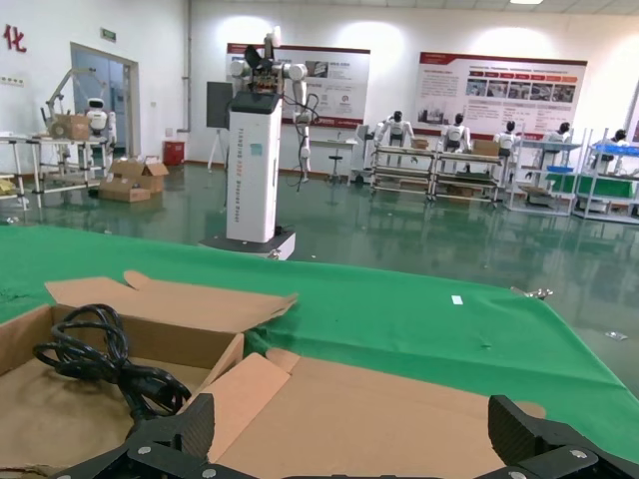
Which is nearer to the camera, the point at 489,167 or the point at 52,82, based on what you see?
the point at 52,82

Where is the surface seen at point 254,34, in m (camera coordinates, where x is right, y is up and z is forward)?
(-1.135, 3.485, 6.524)

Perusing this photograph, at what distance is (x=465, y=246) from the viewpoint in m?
3.82

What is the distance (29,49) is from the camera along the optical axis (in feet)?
14.68

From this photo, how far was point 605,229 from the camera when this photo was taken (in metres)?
4.95

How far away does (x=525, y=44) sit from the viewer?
6.03 meters

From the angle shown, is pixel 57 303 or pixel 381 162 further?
pixel 381 162

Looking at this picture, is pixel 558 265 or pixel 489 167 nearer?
pixel 558 265

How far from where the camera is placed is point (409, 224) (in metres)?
4.50

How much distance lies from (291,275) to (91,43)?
6.01 metres

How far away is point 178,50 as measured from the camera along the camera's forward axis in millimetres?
6626

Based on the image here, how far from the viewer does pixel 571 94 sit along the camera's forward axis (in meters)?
6.08

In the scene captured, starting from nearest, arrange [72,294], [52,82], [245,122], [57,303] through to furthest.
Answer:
[57,303]
[72,294]
[245,122]
[52,82]

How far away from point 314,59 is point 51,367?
22.407 feet

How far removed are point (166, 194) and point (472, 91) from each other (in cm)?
496.2

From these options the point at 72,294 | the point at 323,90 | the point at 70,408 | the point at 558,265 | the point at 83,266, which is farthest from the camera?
the point at 323,90

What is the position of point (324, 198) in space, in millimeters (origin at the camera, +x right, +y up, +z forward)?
(46, 610, 5472)

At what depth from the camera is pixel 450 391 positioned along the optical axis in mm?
436

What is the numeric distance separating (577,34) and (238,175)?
20.458ft

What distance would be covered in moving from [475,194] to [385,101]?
2117 mm

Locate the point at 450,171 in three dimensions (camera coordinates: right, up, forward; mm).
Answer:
(2021, 1107, 6116)

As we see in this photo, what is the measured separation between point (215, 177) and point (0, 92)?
2.85m

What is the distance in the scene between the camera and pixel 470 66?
6201 mm
